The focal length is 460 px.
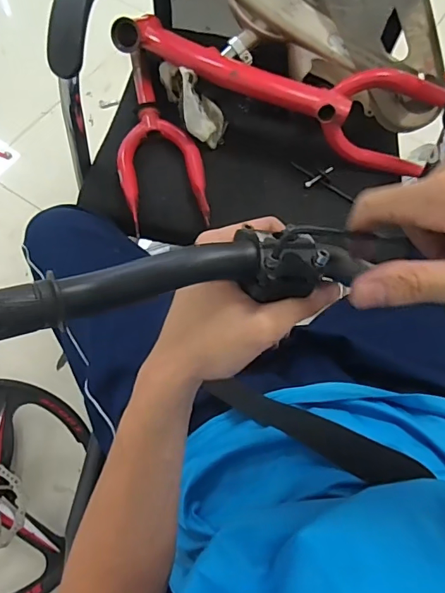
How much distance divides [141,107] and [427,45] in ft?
1.382

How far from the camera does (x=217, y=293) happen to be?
0.274 metres

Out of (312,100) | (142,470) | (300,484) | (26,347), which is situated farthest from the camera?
(26,347)

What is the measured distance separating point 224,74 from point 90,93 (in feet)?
2.750

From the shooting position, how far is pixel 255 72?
0.648 metres

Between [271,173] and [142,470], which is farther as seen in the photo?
[271,173]

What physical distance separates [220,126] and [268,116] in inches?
3.17

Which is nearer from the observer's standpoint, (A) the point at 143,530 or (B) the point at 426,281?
(B) the point at 426,281

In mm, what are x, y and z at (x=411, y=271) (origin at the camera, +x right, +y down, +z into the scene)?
(86, -11, 213)

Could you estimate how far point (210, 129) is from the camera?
2.224 feet

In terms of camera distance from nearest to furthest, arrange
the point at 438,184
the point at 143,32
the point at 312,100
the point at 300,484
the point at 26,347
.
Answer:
the point at 438,184 → the point at 300,484 → the point at 312,100 → the point at 143,32 → the point at 26,347

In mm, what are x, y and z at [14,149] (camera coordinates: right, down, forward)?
(-588, -416, 1251)

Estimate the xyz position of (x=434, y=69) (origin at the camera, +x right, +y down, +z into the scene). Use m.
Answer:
(0.299, -0.322, 0.656)

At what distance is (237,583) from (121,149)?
568 millimetres

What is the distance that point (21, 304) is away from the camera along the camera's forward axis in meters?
0.229

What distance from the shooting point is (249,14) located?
68.2cm

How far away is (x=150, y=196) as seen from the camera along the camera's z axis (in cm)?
65.6

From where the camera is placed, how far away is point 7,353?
3.317 ft

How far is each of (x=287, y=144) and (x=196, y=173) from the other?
16.5 cm

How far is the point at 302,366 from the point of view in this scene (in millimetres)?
521

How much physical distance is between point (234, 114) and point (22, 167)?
75.4 centimetres

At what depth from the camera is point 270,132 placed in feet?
2.402
